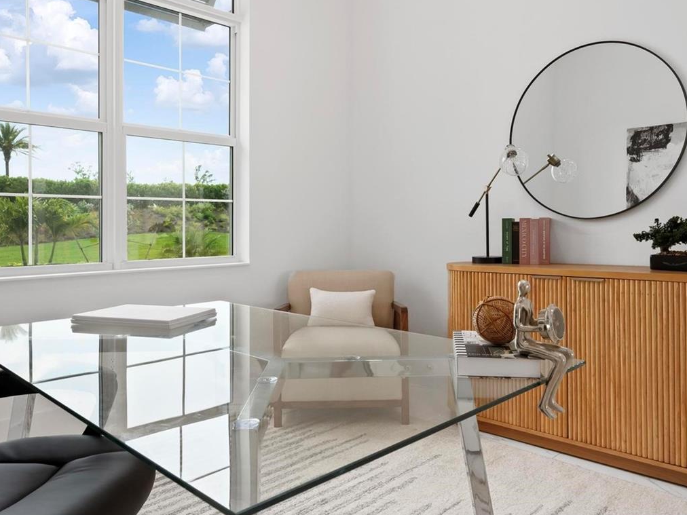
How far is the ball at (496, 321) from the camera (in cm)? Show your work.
Endpoints: (494, 296), (494, 345)
True size ≈ 10.8 cm
Size in pixels = 345 - 296 = 49 px
Focal length ≈ 540 px
Distance = focal length * true size / size in pixels = 540 * 10.8 / 49 = 119.0 cm
